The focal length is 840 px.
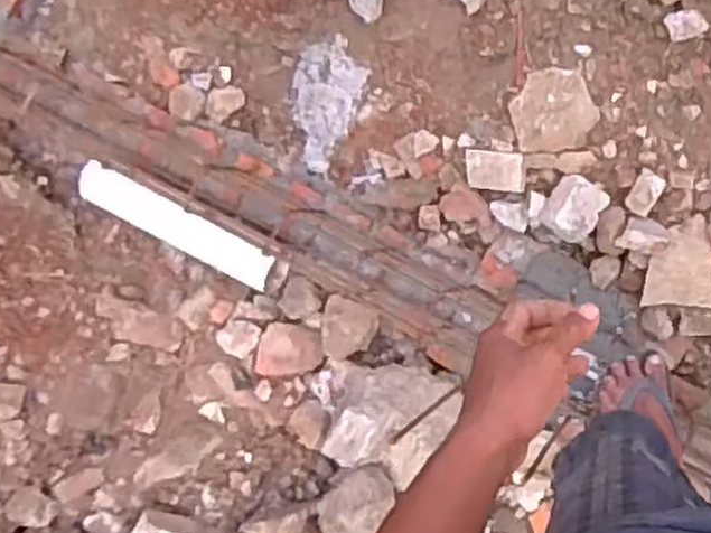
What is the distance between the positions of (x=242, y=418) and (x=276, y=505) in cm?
16.2

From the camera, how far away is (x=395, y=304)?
1515 millimetres

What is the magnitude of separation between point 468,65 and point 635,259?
17.33 inches

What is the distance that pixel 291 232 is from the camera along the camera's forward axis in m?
1.56

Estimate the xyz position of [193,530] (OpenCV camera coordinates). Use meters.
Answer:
(-0.251, 0.432, 1.461)

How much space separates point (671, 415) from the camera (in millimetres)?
1198

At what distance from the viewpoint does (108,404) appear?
155.9 cm

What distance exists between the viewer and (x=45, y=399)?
61.49 inches

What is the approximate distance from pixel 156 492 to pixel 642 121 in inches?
40.31

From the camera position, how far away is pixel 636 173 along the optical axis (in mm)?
1384

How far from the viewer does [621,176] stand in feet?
4.60

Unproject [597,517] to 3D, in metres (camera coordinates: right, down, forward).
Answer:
(0.190, 0.196, 0.633)

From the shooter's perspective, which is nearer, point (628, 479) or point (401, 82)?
point (628, 479)

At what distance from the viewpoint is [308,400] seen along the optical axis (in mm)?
1519

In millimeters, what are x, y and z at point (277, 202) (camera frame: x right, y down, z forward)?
(-128, -117, 1586)

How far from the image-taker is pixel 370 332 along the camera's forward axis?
1.54 m

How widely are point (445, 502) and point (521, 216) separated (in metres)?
1.01

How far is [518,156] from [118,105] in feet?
2.40

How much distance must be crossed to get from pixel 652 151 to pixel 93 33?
3.423 feet
